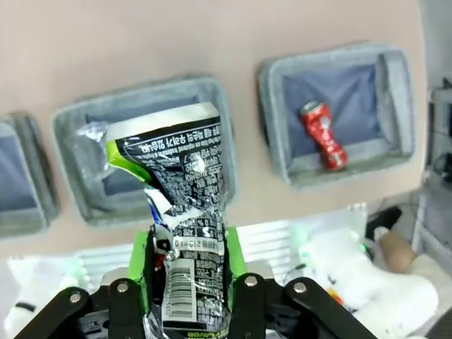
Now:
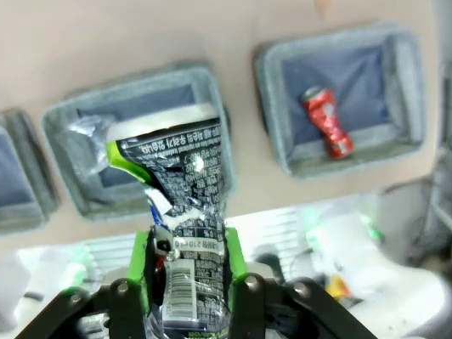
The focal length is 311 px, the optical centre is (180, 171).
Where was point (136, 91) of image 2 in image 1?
[144, 100]
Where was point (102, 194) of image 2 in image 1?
[104, 202]
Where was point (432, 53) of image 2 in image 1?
[420, 73]
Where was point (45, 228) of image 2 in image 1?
[45, 234]
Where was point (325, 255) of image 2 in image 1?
[318, 269]
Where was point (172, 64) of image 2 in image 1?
[180, 76]
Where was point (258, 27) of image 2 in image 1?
[262, 45]
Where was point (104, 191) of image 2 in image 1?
[106, 199]
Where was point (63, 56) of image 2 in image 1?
[74, 63]
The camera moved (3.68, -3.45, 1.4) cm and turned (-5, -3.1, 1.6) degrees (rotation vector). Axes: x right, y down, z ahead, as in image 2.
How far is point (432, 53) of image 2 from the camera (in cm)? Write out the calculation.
Match in image 1: (420, 73)
Lens distortion: too large to triangulate
Estimated depth: about 44.6 cm
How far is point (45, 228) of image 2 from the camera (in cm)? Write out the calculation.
Match in image 1: (45, 234)
Lens distortion: too large to triangulate
Estimated depth: about 64.6 cm
